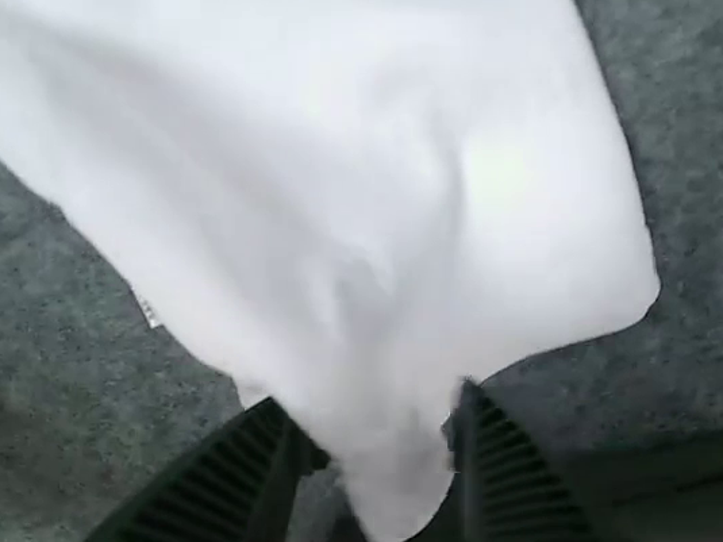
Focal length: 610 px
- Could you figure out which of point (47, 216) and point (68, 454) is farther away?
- point (68, 454)
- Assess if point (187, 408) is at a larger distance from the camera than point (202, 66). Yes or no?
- yes
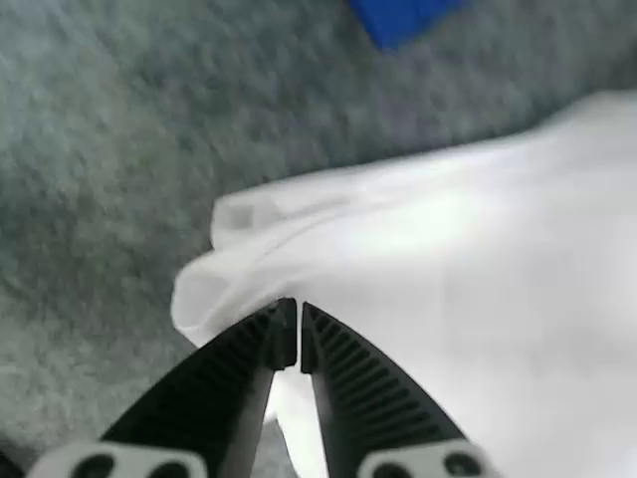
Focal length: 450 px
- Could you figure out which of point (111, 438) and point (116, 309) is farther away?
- point (116, 309)
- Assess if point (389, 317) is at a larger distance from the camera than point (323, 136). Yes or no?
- yes
